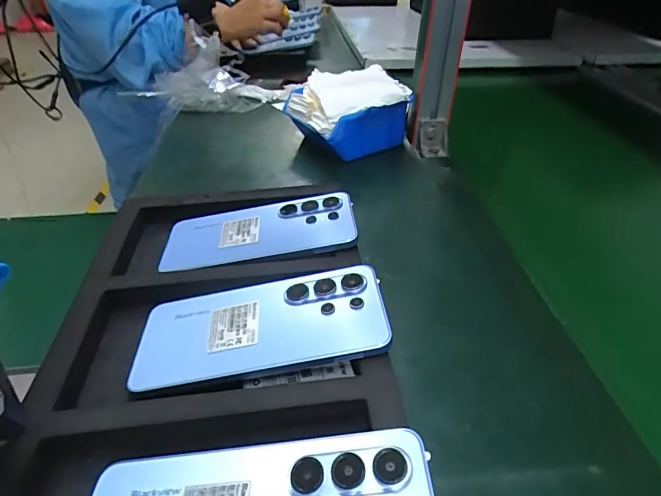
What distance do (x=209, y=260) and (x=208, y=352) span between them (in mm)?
96

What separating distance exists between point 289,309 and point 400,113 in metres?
0.346

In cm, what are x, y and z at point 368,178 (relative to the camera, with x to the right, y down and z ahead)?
(4.5, -8.2, 49.7)

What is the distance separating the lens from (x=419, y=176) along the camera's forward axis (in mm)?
509

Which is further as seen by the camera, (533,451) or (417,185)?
(417,185)

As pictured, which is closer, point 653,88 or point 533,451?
point 533,451

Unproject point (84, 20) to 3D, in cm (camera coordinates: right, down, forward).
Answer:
(-48.1, -44.5, 82.1)

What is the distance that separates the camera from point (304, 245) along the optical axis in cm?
35.2

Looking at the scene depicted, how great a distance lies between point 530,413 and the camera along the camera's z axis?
266 mm

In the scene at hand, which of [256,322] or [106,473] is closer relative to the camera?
[106,473]

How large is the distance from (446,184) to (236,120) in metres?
0.376

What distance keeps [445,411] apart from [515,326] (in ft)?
0.305

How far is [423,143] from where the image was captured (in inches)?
22.33

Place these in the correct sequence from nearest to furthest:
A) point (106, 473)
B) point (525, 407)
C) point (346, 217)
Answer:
point (106, 473) < point (525, 407) < point (346, 217)

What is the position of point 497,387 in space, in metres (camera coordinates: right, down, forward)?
(0.110, 0.092, 0.281)

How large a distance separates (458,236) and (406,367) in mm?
162

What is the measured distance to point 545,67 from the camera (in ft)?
3.028

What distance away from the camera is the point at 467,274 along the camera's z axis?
0.368m

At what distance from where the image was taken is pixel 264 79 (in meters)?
0.834

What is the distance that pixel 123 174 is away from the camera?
3.748 feet

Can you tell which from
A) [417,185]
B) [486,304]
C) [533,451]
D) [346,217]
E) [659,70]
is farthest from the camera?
[659,70]

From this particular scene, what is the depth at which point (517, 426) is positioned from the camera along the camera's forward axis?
10.18 inches

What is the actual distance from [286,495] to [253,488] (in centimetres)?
1.7
